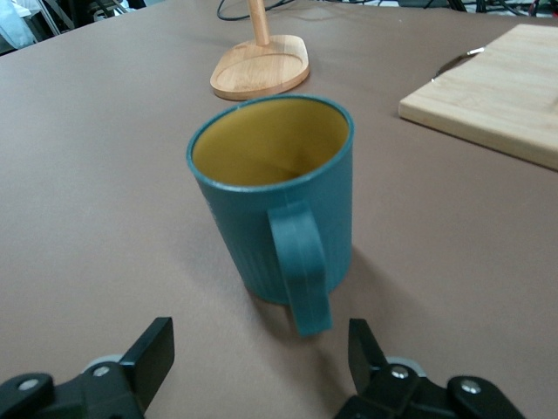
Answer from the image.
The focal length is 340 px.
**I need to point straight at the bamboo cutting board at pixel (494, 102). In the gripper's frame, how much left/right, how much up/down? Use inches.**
Right 7.9 in / up 5.9 in

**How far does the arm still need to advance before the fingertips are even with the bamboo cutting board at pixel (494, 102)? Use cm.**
~14.9 cm

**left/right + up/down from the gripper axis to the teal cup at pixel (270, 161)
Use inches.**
Right 0.1 in / up 3.6 in

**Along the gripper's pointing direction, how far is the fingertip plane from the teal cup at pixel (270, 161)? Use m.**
~0.062 m

